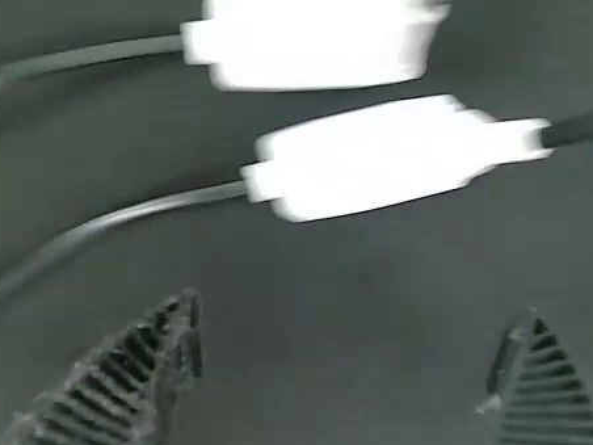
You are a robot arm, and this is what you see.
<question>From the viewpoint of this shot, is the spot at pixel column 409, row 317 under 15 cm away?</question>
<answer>No.</answer>
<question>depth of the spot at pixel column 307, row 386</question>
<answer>20.7 cm.</answer>
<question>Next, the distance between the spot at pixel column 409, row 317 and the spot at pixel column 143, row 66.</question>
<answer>12.3 cm.</answer>
